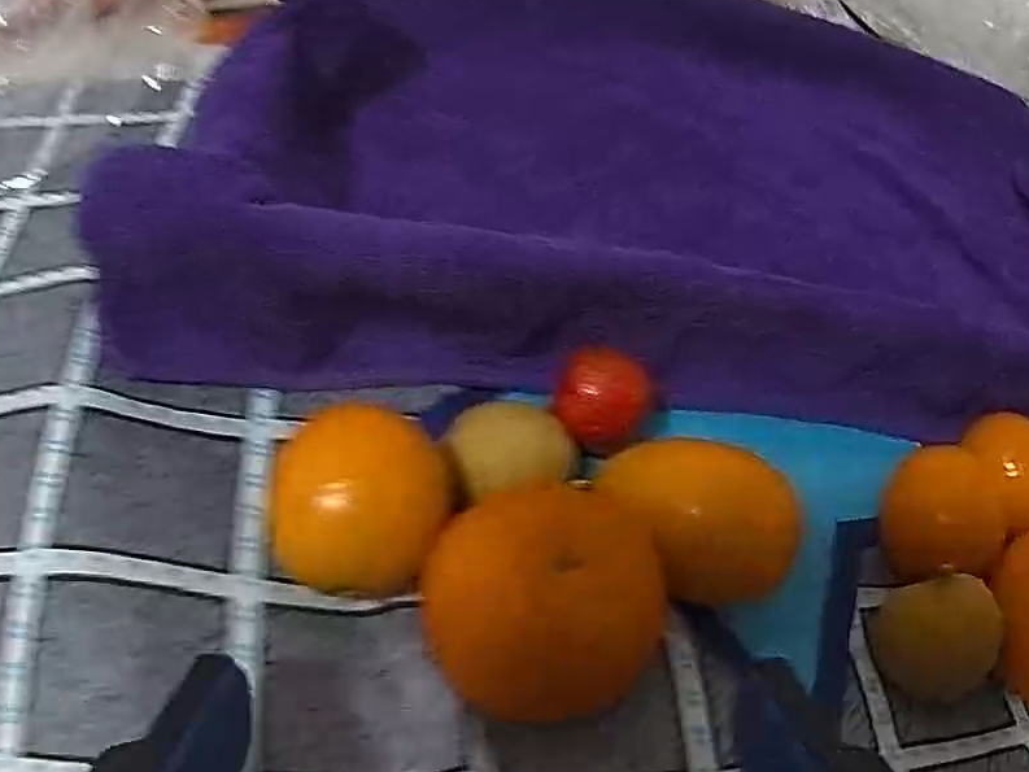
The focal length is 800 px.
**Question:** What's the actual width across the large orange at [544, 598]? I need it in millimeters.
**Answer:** 40

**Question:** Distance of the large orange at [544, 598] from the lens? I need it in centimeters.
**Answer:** 12.1

